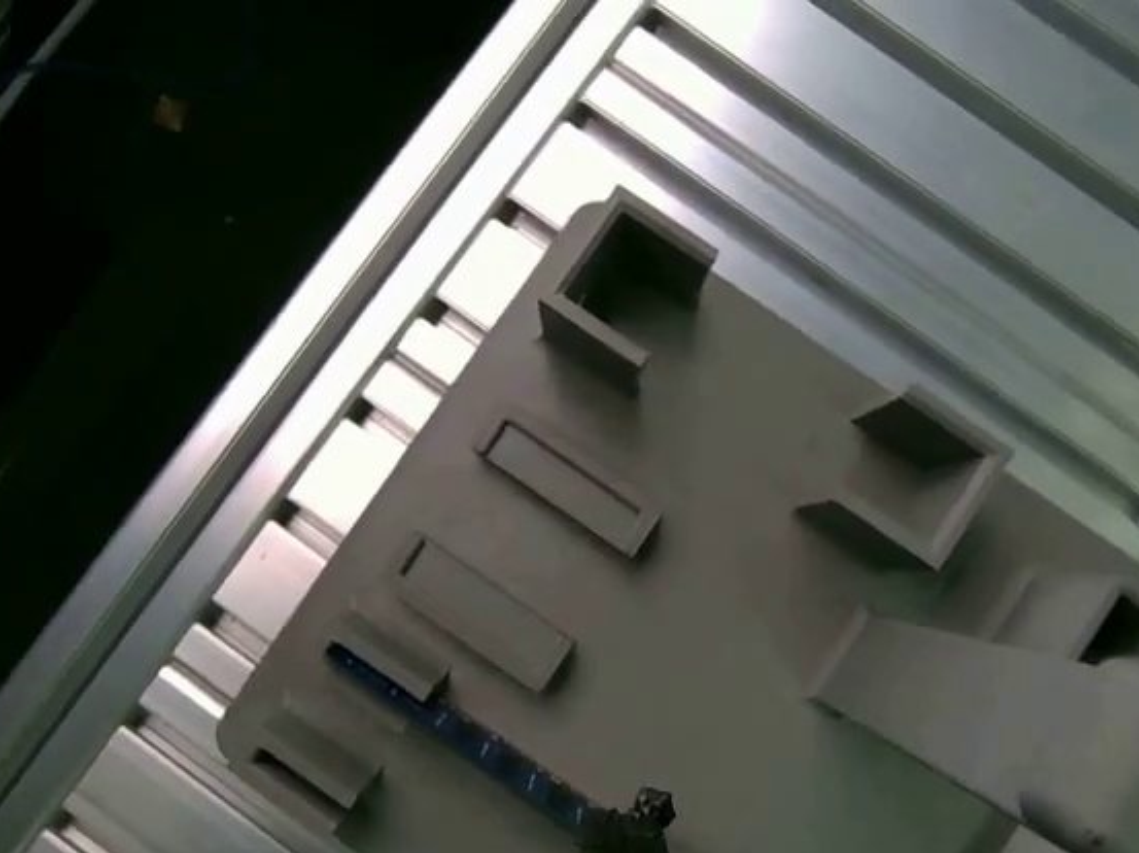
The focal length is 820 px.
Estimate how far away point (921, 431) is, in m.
0.222
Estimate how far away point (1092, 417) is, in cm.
25.7
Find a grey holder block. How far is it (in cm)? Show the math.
Location: (915, 472)
Endpoints: (860, 556), (947, 411)
Span in the image = √((947 - 860)² + (556 - 411)²) = 169 px
Actual span ≈ 4.8 cm
Depth = focal length × actual span / span in the image = 820 × 4.8 / 169 = 23.3 cm
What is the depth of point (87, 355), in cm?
105.7
